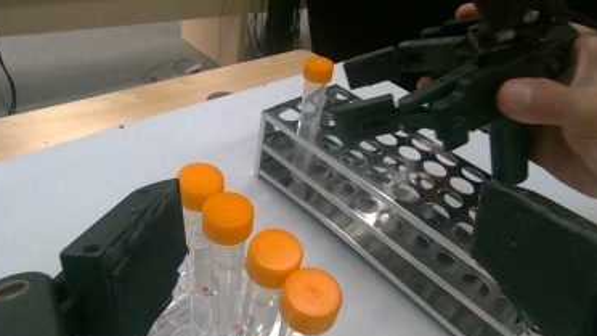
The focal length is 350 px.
the orange cap located at x=312, y=291 depth (from camera) = 119mm
width of the orange cap located at x=312, y=291 = 20mm
